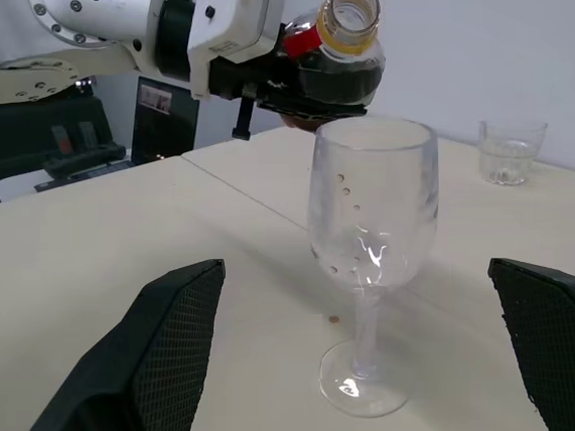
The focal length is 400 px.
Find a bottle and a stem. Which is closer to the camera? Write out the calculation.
Bottle: pixel (332, 42), depth ≈ 20.0 cm
Stem: pixel (364, 360), depth ≈ 28.4 cm
Depths: 20.0 < 28.4
Closer: bottle
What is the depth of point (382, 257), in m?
0.20
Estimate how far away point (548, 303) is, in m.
0.08
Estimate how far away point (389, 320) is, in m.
0.33
